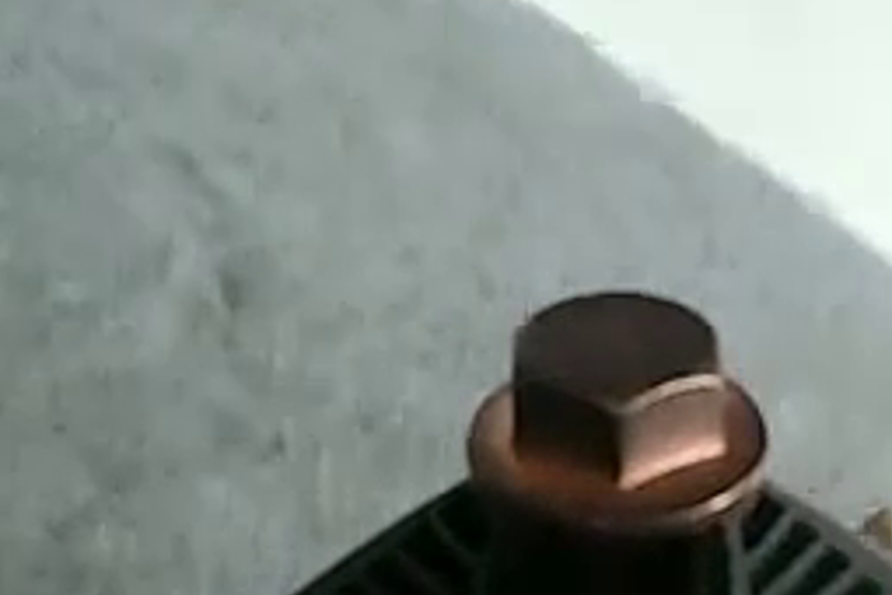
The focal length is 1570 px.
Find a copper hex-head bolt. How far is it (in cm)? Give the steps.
Location: (620, 428)
Edge pixels: (516, 364), (756, 478)
Span in the image = √((756 − 516)² + (478 − 364)²) = 266 px
Physical span ≈ 2.0 cm
Depth = focal length × physical span / span in the image = 1570 × 2.0 / 266 = 11.8 cm
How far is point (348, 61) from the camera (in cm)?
41.0
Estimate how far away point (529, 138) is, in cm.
46.1
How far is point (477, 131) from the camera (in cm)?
43.9
